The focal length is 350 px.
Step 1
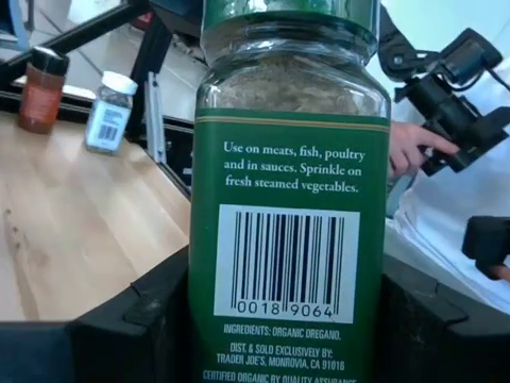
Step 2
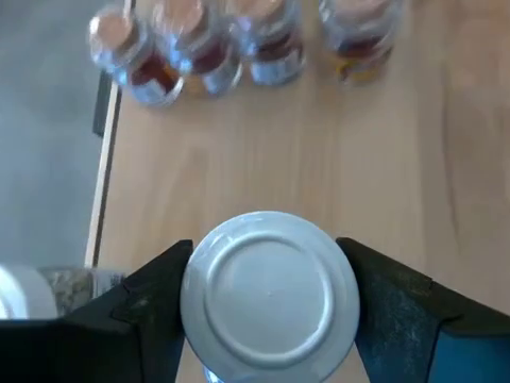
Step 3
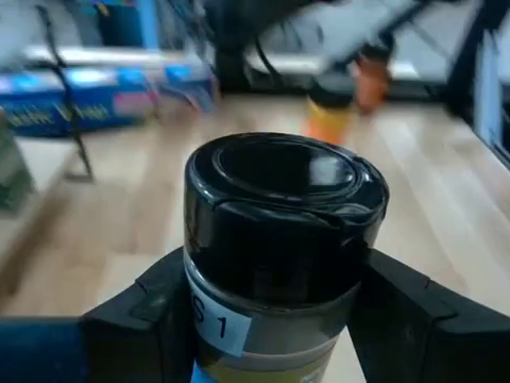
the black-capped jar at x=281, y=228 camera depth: 2.4 in.
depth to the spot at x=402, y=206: 15.0 in.
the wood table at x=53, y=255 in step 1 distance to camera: 11.2 in.
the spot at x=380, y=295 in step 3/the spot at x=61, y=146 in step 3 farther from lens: The spot at x=61, y=146 in step 3.
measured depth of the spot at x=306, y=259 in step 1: 2.9 in.
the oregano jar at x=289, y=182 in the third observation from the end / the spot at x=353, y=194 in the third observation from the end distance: 0.5 in.
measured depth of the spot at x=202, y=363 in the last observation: 3.3 in.
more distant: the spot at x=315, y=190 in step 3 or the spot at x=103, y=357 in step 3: The spot at x=315, y=190 in step 3.
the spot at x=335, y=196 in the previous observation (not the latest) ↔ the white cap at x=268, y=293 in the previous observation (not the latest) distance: 5.1 in.
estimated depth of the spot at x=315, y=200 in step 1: 2.9 in.
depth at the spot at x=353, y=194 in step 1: 2.9 in.
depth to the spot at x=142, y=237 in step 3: 12.6 in.
